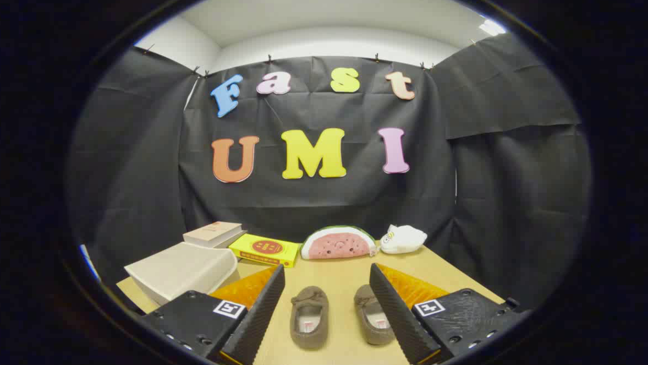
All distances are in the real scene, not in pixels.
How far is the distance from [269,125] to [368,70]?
83.9 cm

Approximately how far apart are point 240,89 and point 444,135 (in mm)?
1486

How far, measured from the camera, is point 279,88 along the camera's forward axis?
1015mm

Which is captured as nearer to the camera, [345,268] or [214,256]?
[214,256]

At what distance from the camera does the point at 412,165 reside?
0.96 meters

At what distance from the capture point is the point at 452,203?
92.0 centimetres

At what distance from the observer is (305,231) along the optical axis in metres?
0.95

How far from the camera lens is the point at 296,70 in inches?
39.90

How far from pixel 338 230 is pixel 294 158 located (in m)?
0.54

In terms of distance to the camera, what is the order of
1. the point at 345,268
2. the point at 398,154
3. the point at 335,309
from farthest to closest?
the point at 398,154 > the point at 345,268 > the point at 335,309

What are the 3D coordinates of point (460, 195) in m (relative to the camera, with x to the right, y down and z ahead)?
(0.858, 0.090, 0.869)

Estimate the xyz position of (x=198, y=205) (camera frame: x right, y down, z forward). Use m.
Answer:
(-0.857, 0.168, 0.979)

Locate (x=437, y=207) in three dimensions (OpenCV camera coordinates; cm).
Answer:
(70.5, 17.4, 93.1)

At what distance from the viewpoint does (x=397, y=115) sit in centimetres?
97.0

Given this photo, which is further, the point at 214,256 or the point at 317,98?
the point at 317,98

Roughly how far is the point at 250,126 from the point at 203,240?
837 mm

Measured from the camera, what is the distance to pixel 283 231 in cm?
96.0

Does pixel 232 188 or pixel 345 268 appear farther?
pixel 232 188

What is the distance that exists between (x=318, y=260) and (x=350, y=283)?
0.20 metres

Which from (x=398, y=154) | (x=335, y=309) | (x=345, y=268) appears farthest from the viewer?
(x=398, y=154)

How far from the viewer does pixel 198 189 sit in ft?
3.15

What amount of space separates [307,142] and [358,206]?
1.642 feet

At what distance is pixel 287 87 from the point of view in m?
1.01
